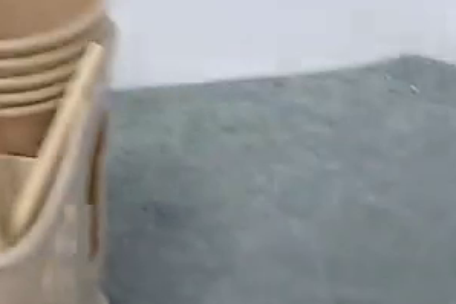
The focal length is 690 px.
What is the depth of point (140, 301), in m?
0.37
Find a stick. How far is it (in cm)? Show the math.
Position in the image: (80, 86)
Edge pixels: (12, 236), (99, 46)
Span in pixels = sqrt((99 - 12)^2 + (236 - 46)^2) = 209 px
Actual span: about 6.9 cm
Distance from the camera = focal length * actual span / span in pixels = 690 * 6.9 / 209 = 22.8 cm
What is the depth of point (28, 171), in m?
0.23
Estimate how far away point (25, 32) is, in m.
0.26
